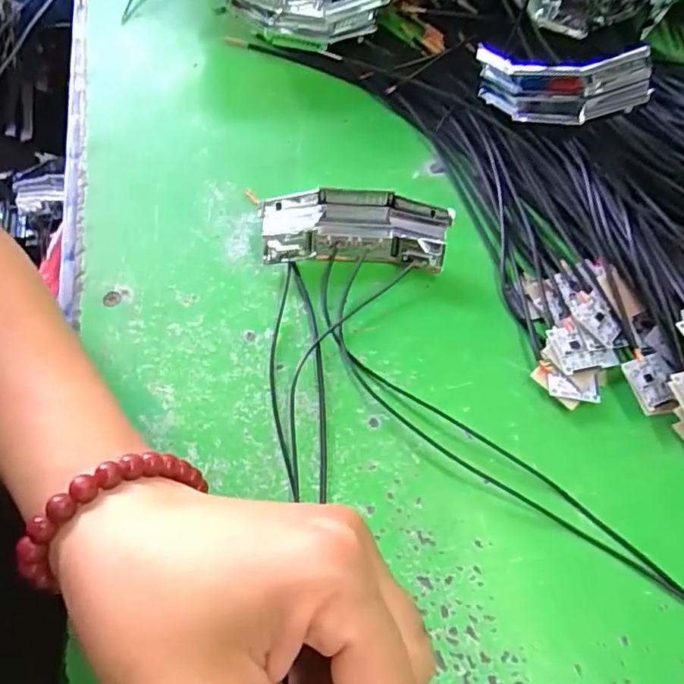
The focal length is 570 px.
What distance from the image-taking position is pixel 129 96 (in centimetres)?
37.6

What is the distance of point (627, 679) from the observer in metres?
0.227

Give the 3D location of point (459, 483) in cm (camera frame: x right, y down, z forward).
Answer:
(5.3, 6.4, 25.9)

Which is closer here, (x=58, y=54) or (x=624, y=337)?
(x=624, y=337)

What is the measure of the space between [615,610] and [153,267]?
10.90 inches

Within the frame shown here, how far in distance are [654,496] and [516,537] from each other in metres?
0.069

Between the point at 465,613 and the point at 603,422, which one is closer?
the point at 465,613

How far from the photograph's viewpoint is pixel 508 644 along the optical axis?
0.758 ft

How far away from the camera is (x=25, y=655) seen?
221 millimetres

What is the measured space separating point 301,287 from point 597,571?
19.3 centimetres

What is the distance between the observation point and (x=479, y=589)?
240mm

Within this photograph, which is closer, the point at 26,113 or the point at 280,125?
the point at 280,125

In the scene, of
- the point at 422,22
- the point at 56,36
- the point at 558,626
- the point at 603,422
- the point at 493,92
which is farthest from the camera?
the point at 56,36

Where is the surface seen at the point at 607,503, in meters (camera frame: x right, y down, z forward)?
(0.120, 0.073, 0.259)

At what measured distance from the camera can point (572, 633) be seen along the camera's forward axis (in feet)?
0.767

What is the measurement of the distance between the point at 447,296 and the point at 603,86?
140mm

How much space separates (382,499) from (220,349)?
11.0 centimetres

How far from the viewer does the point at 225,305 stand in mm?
303

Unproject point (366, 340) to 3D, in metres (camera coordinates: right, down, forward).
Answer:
(0.013, -0.001, 0.293)

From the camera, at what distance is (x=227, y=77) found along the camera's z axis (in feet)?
1.250

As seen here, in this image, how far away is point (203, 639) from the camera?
143 millimetres

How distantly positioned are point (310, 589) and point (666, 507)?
0.193 metres

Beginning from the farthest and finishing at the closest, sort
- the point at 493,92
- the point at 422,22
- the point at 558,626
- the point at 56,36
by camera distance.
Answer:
the point at 56,36 → the point at 422,22 → the point at 493,92 → the point at 558,626
